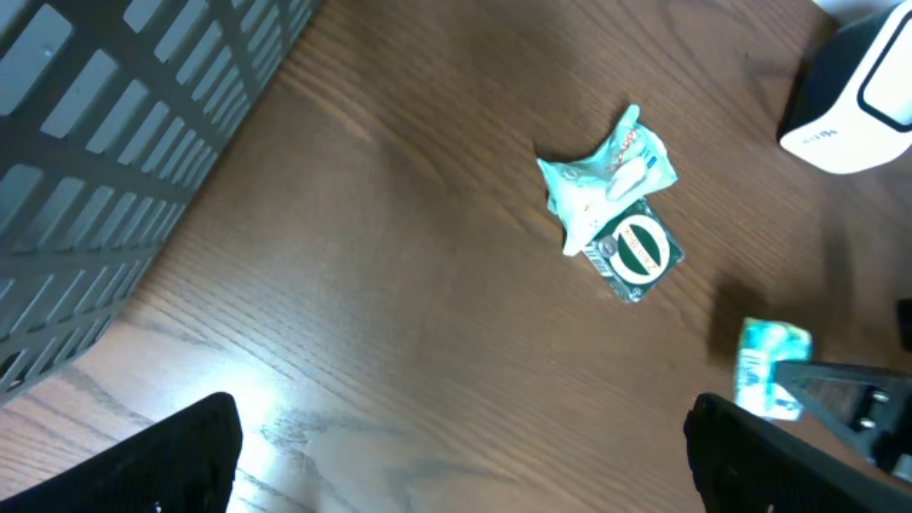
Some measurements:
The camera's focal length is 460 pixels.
Q: What distance along the pointing axis separates the jaws from the teal packet at column 596, row 184 in millimetres? A rough figure will do. Answer in JSON.
A: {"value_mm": 269}
Q: Should the jaws be shifted right to match up with the teal packet at column 596, row 184? Answer in JSON.
A: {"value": true}
